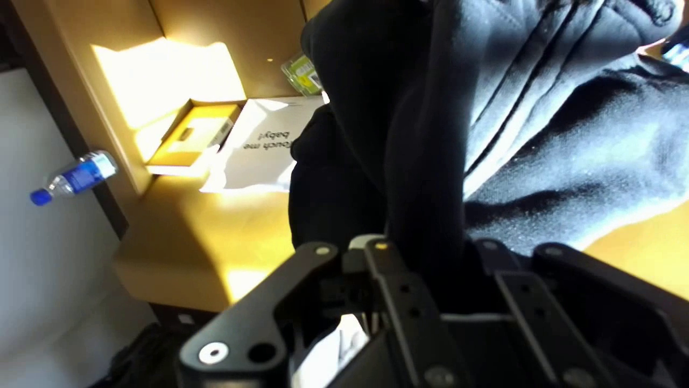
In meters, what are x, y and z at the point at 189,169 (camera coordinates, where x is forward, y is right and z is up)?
(0.938, -0.371, 0.062)

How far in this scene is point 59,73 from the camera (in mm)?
876

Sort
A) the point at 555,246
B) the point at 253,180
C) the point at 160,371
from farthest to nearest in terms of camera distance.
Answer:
the point at 160,371 > the point at 253,180 > the point at 555,246

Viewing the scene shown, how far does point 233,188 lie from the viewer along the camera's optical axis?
0.84 meters

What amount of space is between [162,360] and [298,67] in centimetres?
135.0

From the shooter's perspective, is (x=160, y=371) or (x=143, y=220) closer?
(x=143, y=220)

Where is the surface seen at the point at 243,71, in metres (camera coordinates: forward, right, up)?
(1.007, -0.261, 0.316)

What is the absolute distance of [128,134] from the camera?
96.0cm

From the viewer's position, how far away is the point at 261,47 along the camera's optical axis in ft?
3.12

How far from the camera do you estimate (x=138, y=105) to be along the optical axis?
3.225ft

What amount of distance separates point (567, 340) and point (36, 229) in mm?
2486

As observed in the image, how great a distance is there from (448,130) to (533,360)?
73 millimetres

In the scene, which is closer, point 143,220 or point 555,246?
point 555,246

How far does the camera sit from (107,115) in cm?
91.2

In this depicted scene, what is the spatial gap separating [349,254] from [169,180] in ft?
3.38

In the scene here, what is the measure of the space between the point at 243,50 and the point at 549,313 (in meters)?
1.01

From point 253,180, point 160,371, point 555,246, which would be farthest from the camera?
point 160,371

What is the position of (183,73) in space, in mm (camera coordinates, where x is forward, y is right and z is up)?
(1086, -447, 336)

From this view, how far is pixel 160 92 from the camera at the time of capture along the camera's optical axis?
1.04 metres

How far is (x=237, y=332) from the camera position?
0.295ft

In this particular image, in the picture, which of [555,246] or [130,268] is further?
[130,268]

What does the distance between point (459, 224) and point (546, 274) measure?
3.0 centimetres

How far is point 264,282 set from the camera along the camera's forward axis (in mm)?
109
